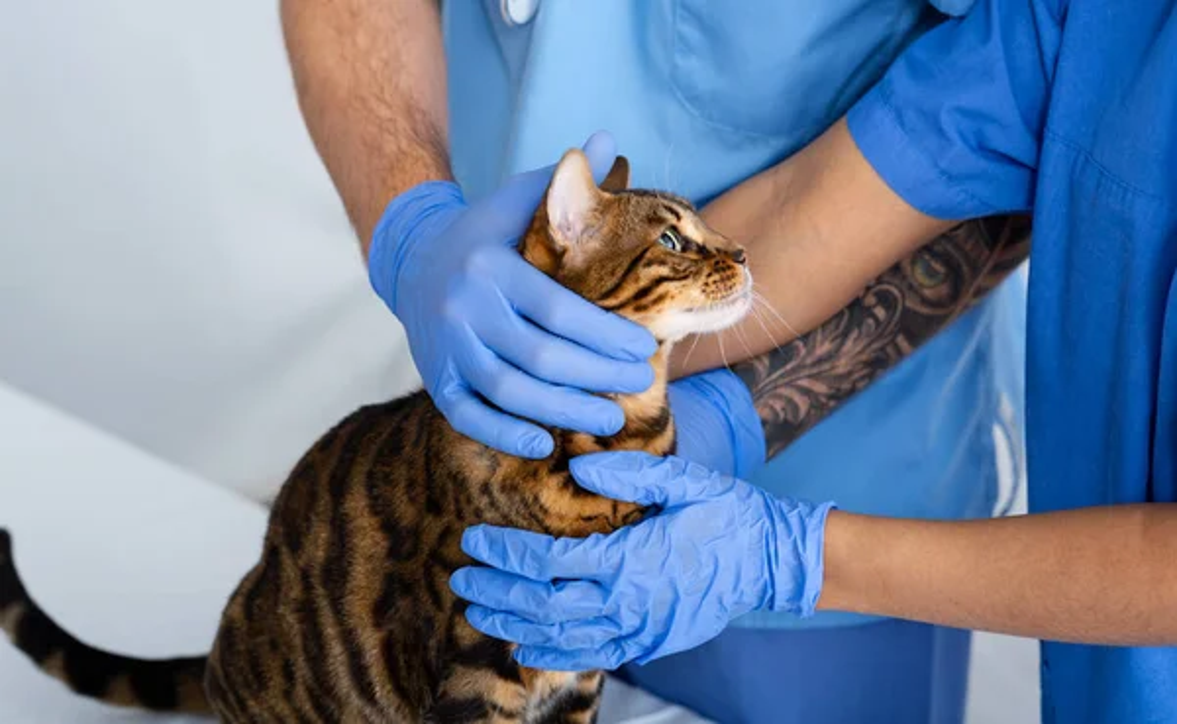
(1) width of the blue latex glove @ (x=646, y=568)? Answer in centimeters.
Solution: 11.0 centimeters
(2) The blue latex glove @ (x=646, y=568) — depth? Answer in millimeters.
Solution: 1114 millimeters
